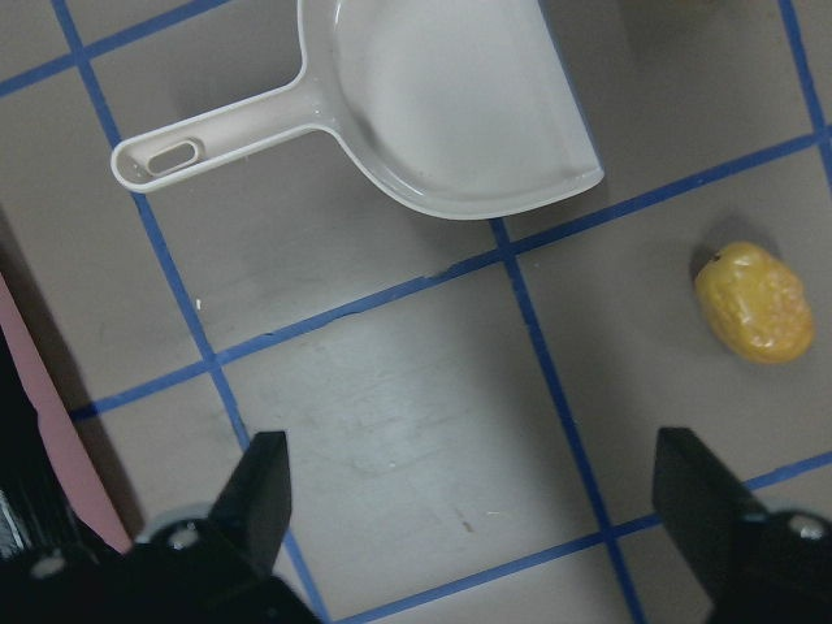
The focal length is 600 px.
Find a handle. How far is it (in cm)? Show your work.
Pixel: (169, 155)
Opposite edges: (113, 172), (323, 96)
Size in the image = √((323 − 113)² + (172 − 96)²) = 223 px
Actual size ≈ 13.7 cm
Distance from the camera = focal length × actual size / size in the image = 600 × 13.7 / 223 = 36.9 cm
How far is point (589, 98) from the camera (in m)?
0.443
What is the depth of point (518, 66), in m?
0.404
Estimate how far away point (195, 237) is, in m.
0.449
